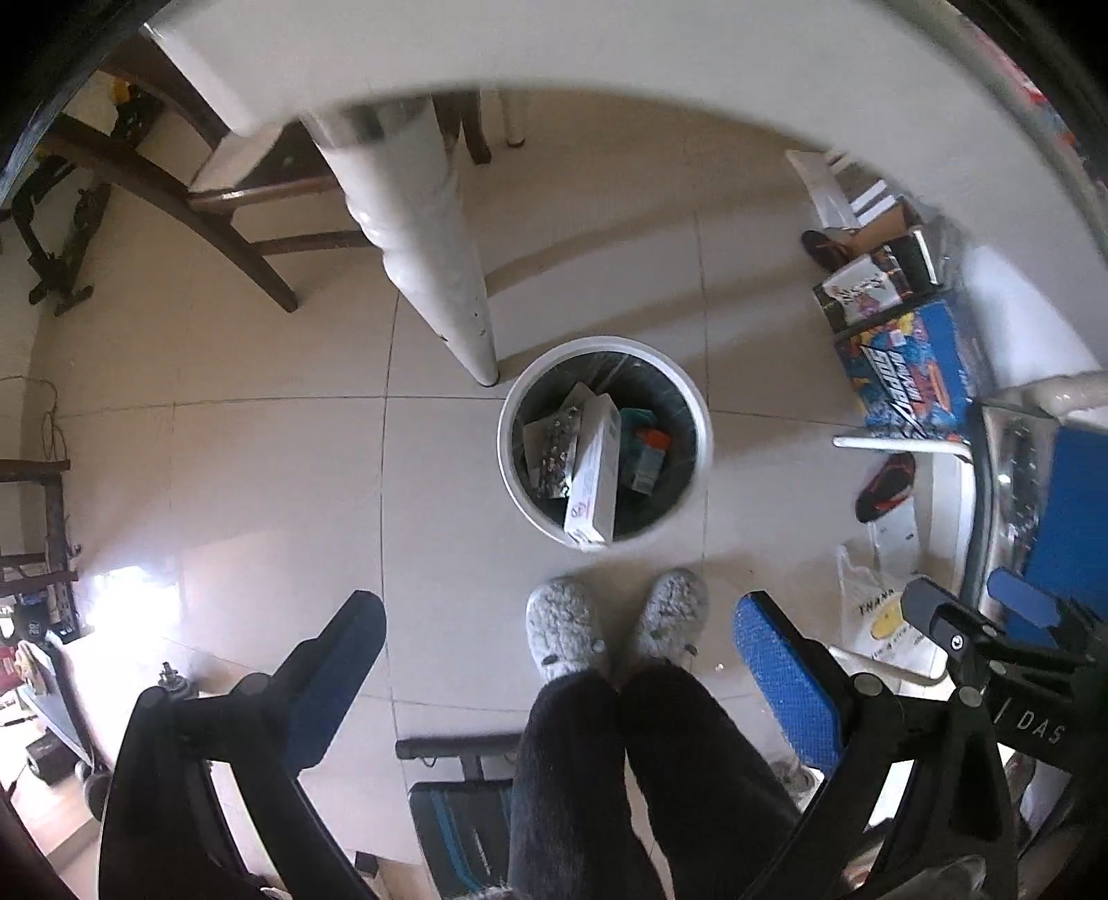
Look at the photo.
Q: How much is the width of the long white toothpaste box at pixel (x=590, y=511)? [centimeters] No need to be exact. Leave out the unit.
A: 5
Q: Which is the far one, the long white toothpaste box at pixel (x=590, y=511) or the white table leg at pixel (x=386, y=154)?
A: long white toothpaste box
